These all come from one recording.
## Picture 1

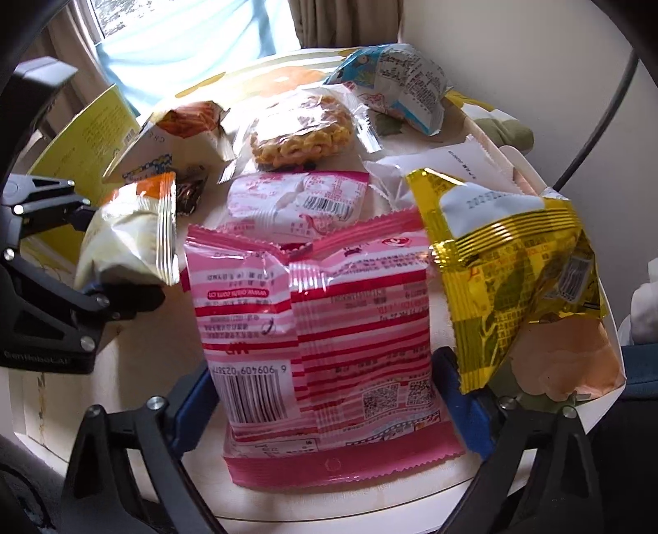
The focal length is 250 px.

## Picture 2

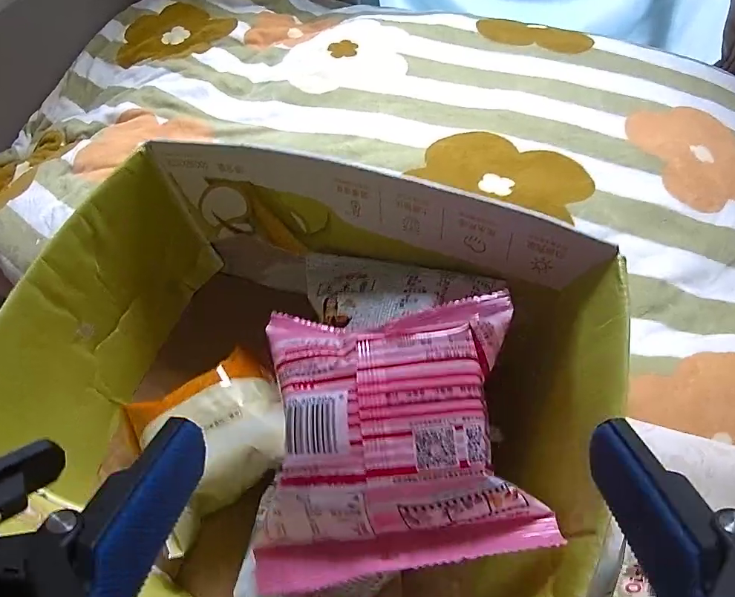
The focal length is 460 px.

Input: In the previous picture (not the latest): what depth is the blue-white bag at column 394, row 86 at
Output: Roughly 170 millimeters.
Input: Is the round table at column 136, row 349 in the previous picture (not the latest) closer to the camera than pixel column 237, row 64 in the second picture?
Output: Yes.
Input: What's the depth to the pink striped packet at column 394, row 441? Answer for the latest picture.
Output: Roughly 156 millimeters.
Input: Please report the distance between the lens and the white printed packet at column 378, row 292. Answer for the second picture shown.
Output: Roughly 239 millimeters.
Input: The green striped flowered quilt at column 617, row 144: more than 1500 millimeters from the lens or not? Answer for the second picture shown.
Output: No.
